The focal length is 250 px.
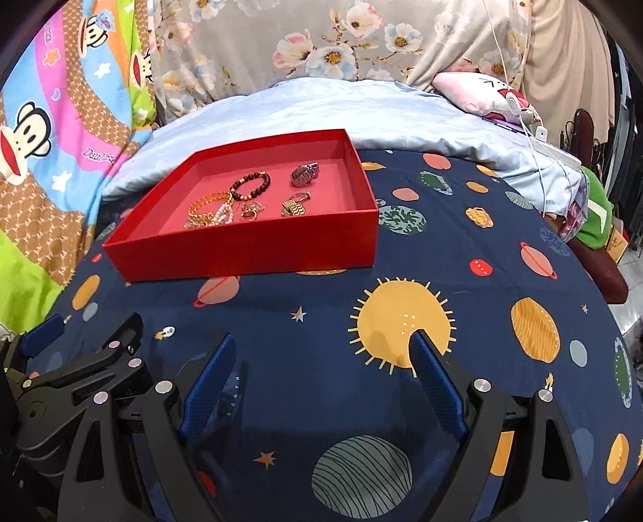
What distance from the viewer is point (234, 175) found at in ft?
1.122

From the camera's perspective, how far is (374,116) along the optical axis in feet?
1.528

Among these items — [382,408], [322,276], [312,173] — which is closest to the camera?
[382,408]

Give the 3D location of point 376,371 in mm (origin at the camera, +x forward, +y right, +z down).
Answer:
(132, 30, 58)

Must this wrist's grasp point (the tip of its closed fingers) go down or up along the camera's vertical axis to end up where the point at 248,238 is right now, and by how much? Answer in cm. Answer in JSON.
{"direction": "up", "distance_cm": 5.8}

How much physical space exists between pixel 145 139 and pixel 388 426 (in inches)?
36.06

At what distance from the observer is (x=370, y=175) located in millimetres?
302

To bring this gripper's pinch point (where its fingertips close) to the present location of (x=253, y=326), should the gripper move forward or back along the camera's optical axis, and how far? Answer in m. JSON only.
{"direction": "forward", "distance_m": 0.030}

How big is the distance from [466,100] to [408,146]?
0.625 m

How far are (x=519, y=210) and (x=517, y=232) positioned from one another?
0.215ft

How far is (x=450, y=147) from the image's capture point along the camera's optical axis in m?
0.349

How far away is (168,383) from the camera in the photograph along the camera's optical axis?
0.068 meters

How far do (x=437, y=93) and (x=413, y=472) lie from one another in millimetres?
1242

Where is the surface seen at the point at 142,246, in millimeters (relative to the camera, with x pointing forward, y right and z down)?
(165, -148, -19)

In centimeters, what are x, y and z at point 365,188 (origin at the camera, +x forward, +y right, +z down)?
(18.8, 3.4, -6.4)

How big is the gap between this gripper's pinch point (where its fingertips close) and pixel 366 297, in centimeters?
5.2

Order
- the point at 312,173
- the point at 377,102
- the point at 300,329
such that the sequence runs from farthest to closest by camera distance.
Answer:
the point at 377,102
the point at 312,173
the point at 300,329

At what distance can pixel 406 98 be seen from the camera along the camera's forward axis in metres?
0.750

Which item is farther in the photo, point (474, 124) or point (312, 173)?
point (474, 124)

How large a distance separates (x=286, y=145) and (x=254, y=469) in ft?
1.233

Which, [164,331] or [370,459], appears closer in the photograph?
[370,459]

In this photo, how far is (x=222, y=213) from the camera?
23.6cm

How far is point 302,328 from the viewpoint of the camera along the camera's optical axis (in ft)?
0.513

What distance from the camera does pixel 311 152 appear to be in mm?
343

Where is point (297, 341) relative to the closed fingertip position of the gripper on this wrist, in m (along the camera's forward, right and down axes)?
(0.021, -0.017, 0.008)

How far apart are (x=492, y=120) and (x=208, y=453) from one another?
1079mm

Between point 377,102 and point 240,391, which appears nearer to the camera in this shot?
point 240,391
